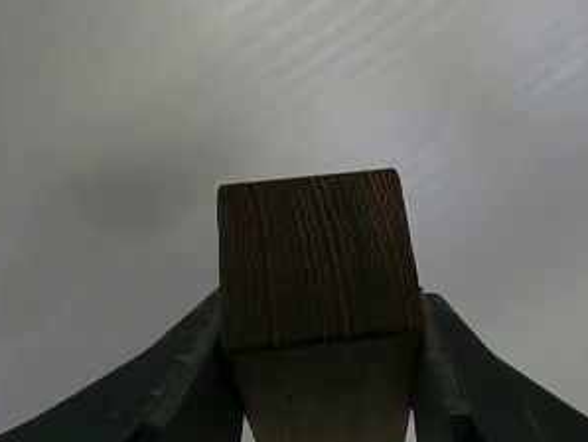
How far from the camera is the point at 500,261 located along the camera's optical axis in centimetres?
24.2

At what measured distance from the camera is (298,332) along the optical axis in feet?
0.38

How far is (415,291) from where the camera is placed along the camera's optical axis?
117mm

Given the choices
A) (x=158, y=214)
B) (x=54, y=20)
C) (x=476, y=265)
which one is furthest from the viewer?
(x=476, y=265)

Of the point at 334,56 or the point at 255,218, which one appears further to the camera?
the point at 334,56

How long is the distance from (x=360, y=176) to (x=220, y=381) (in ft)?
0.13

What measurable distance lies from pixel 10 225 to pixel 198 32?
0.226ft

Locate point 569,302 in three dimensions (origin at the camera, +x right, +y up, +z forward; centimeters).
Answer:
(9.3, -2.8, 25.4)

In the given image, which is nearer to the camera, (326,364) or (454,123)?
(326,364)

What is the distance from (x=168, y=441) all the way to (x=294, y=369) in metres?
0.04

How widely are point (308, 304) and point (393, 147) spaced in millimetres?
112

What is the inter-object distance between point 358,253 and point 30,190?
11.4 centimetres

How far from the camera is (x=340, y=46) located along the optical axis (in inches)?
8.08

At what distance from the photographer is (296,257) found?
0.12 meters

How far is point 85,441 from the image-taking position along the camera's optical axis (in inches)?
3.04

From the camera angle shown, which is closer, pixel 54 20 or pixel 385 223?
pixel 385 223

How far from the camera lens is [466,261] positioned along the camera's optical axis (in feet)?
0.78

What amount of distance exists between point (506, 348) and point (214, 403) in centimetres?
16.7

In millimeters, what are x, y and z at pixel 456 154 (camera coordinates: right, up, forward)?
(48, 19, 224)

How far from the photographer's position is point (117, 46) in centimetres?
19.4

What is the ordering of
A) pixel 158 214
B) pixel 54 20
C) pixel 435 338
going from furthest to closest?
pixel 158 214
pixel 54 20
pixel 435 338

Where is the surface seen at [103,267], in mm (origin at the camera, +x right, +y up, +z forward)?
(-51, -12, 214)

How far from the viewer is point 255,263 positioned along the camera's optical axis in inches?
4.71
